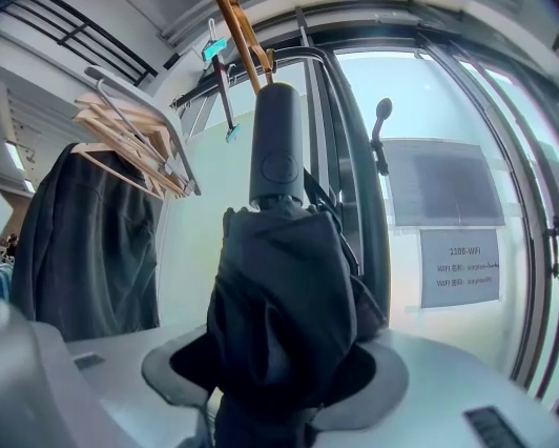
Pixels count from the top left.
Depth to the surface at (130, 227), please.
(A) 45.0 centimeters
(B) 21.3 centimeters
(A) 45.0 centimeters
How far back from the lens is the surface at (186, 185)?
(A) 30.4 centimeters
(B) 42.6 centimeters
(B) 42.6 centimeters
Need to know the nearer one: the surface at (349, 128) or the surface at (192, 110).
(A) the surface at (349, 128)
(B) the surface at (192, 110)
(A) the surface at (349, 128)
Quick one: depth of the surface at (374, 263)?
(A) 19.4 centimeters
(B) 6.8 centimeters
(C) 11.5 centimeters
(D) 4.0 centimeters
(C) 11.5 centimeters
